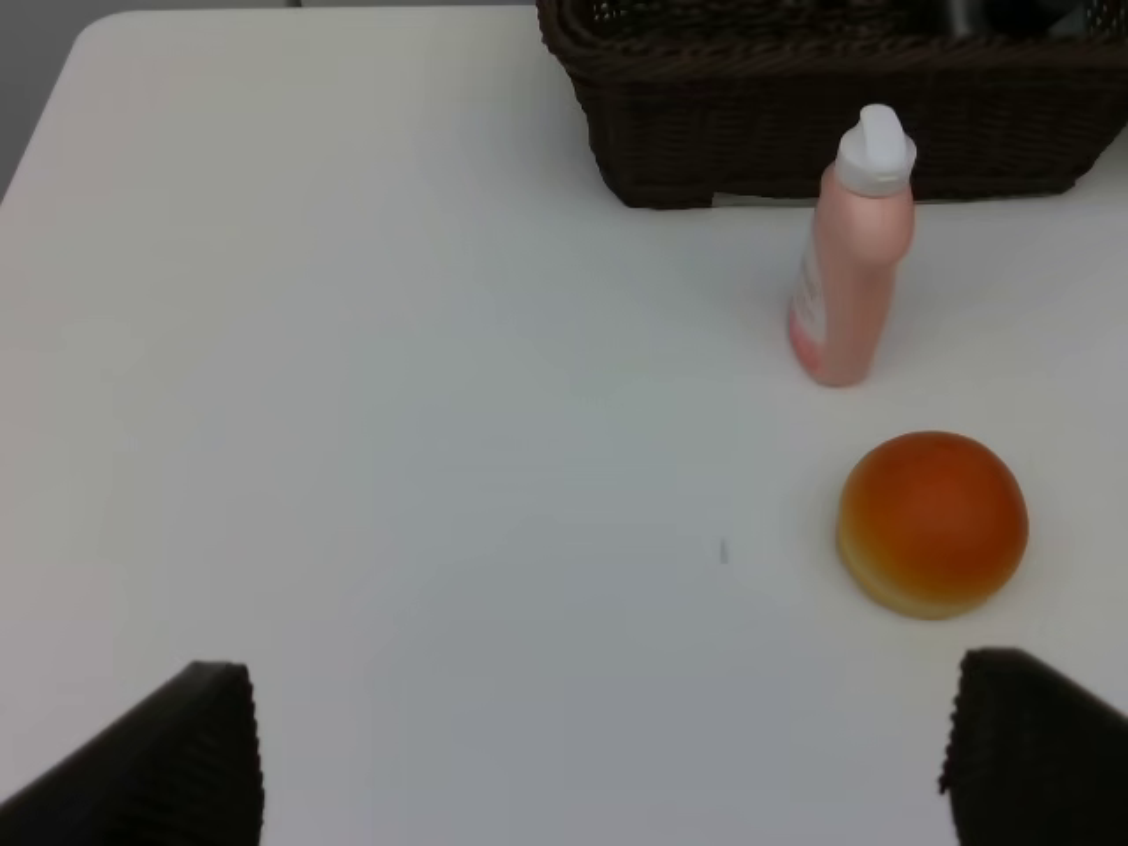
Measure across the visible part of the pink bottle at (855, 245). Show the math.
True size ≈ 3.6 cm
Edges: (812, 234), (902, 257)
Size in the image = √((902 - 812)² + (257 - 234)²) = 93 px
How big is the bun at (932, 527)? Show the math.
True size ≈ 6.8 cm
Edges: (932, 432), (932, 617)
Size in the image = 617 - 432 = 185 px
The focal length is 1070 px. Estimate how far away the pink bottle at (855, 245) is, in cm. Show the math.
Depth = focal length · true size / size in the image = 1070 · 3.6 / 93 = 41.4 cm
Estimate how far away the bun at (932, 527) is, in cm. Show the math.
Depth = focal length · true size / size in the image = 1070 · 6.8 / 185 = 39.3 cm
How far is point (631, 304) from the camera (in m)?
0.507
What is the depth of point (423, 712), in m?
0.395
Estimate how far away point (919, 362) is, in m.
0.486
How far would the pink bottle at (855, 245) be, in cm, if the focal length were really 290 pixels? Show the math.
Depth = focal length · true size / size in the image = 290 · 3.6 / 93 = 11.2 cm
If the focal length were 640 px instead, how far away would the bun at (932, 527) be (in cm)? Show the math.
Depth = focal length · true size / size in the image = 640 · 6.8 / 185 = 23.5 cm
